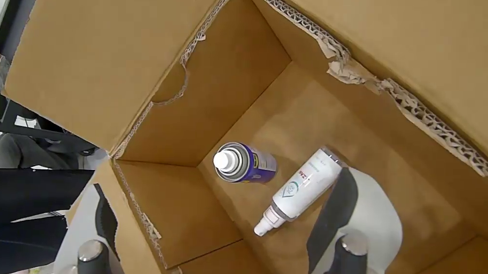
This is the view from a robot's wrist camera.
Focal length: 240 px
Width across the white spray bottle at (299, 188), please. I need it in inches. 1.5 inches
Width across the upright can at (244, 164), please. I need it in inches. 1.6 inches
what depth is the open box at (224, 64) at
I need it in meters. 0.267 meters
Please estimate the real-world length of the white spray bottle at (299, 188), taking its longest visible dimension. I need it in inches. 5.4 inches
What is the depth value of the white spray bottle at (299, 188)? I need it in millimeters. 270 millimeters
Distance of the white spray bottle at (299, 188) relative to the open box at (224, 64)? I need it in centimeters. 16.6 centimeters
